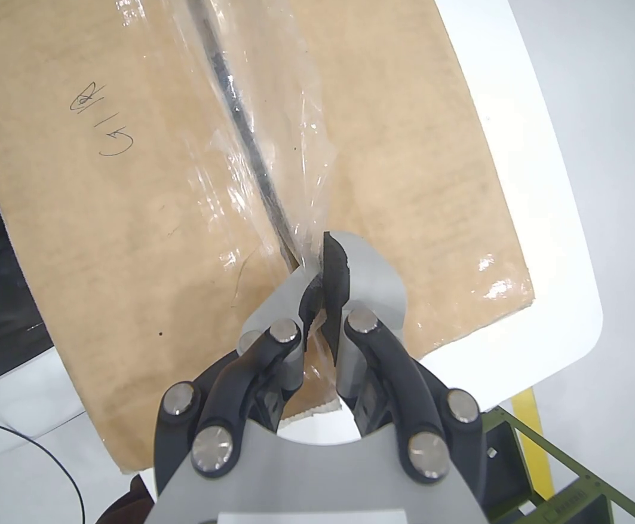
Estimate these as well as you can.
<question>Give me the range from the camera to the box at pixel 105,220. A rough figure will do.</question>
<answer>approximately 5 inches</answer>
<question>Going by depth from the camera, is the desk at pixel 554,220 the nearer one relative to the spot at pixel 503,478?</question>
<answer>yep</answer>
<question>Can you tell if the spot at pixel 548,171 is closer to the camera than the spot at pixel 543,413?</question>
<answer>yep</answer>
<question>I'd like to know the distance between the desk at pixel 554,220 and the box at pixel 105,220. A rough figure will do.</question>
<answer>approximately 18 inches</answer>
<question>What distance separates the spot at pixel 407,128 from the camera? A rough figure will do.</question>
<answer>approximately 6 inches</answer>
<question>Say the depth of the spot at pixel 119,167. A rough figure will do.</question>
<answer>approximately 5 inches</answer>
